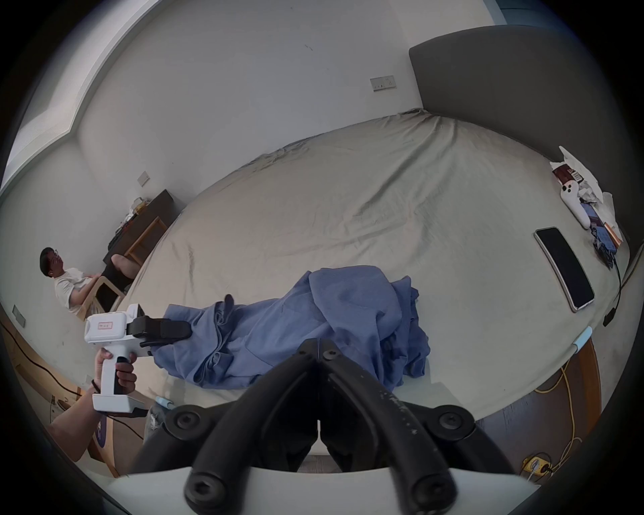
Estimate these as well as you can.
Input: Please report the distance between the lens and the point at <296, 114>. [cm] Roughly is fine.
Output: 106 centimeters
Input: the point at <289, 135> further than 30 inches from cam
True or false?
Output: true
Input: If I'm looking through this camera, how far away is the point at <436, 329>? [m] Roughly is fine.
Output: 0.18 meters
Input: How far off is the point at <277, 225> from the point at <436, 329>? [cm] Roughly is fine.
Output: 39 centimeters
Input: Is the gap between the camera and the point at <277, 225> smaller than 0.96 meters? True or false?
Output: true
